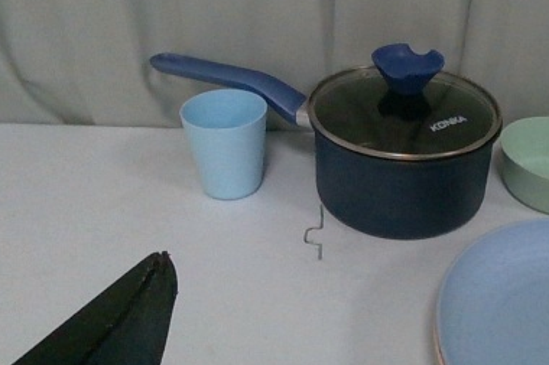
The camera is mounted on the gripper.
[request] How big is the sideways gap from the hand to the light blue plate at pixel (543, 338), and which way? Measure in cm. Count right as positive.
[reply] 12.8
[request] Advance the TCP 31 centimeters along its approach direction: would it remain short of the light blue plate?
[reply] No
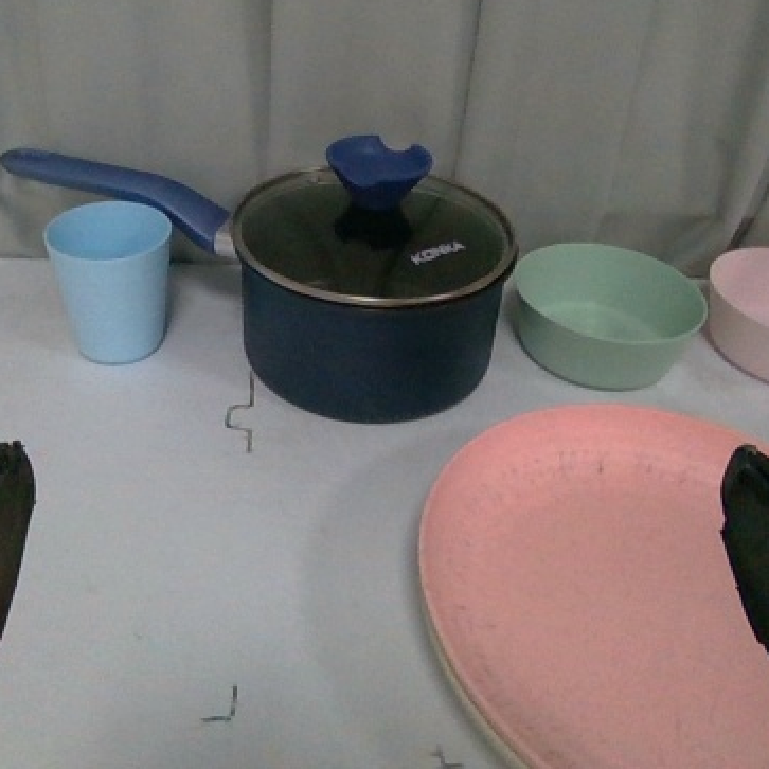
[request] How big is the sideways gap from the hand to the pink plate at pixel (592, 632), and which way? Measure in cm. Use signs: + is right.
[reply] 12.6
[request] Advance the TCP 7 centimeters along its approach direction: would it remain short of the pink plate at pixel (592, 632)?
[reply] Yes
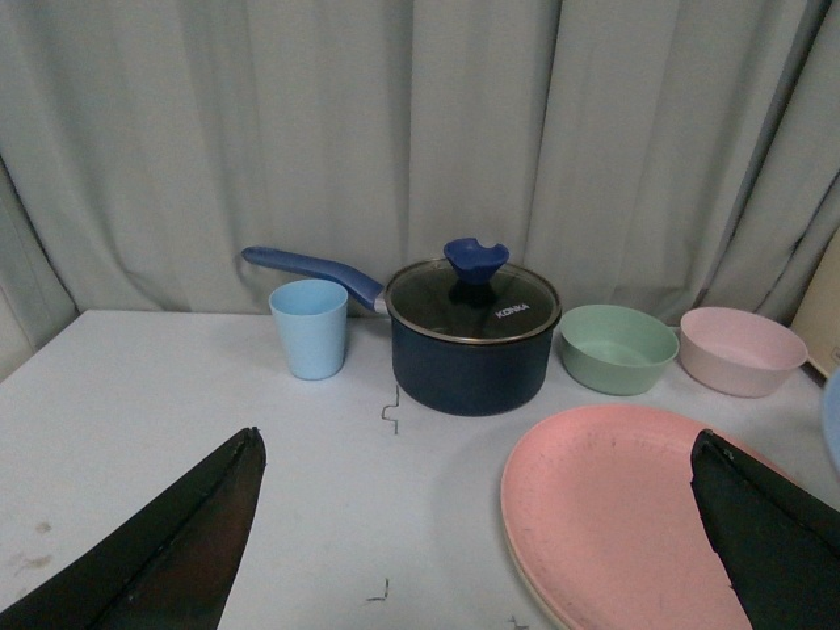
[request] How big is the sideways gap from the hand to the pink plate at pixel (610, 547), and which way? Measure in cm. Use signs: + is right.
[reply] 12.5
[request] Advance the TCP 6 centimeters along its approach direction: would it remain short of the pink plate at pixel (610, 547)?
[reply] Yes
